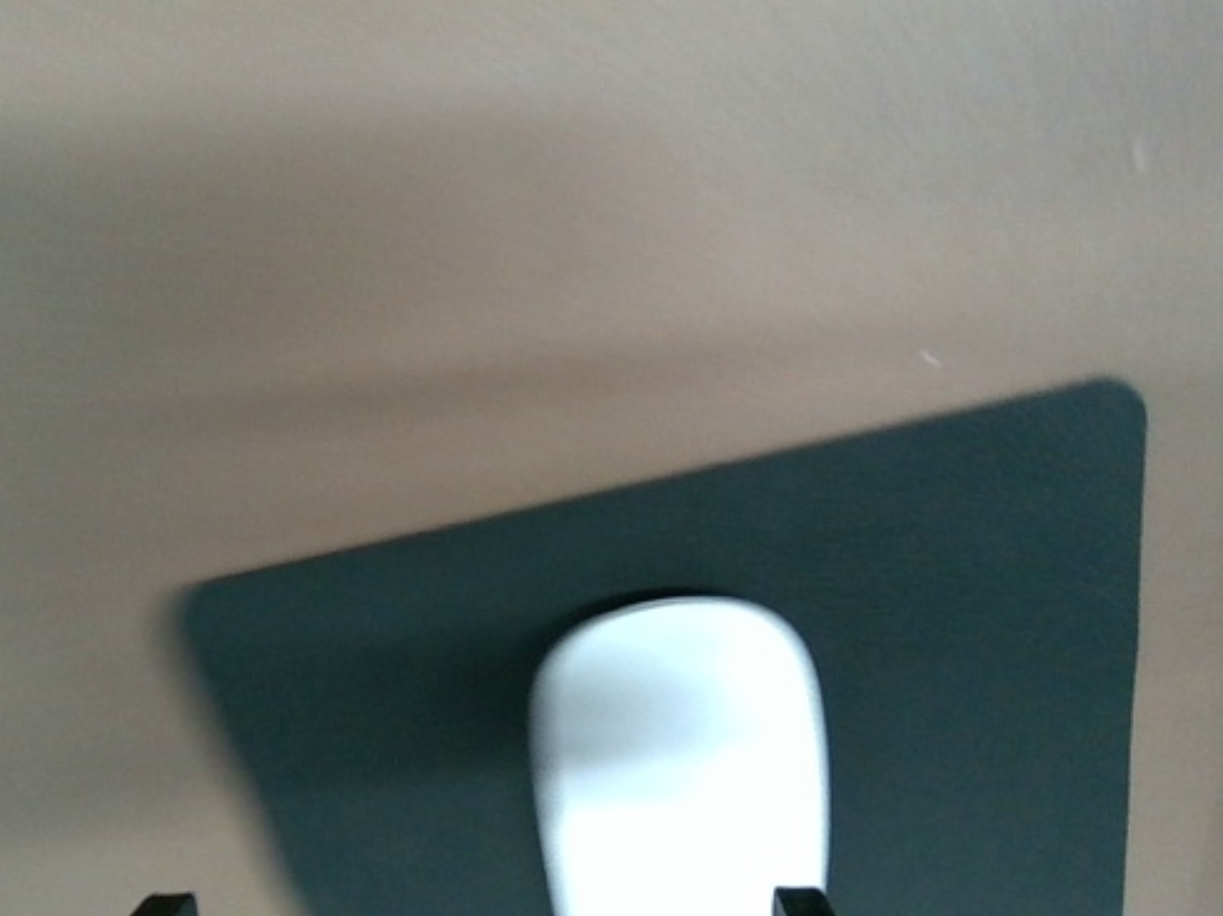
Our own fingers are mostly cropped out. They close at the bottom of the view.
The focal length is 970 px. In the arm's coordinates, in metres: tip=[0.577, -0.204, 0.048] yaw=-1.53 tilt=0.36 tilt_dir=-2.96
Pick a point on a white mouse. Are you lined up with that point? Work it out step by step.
White mouse: at (680, 737)
Where the gripper would land: (490, 695)
Offset right in the picture ≈ 0.042 m
Offset up in the picture ≈ -0.007 m
Picture right, in the arm's axes = (cos(yaw), sin(yaw)) = (cos(-1.53), sin(-1.53)) = (0.041, -0.999)
Picture up, in the arm's axes = (-sin(yaw), cos(yaw)) = (0.999, 0.041)
Move = offset right * picture right + offset up * picture up = 0.042 * (0.041, -0.999) + (-0.007) * (0.999, 0.041) = (-0.005, -0.042) m
Goal = tip + move = (0.577, -0.204) + (-0.005, -0.042) = (0.572, -0.246) m
Length of the move = sqrt((-0.005)^2 + (-0.042)^2) = 0.042 m
Lined up (within 0.02 m)? 0.042 >= 0.02, so no
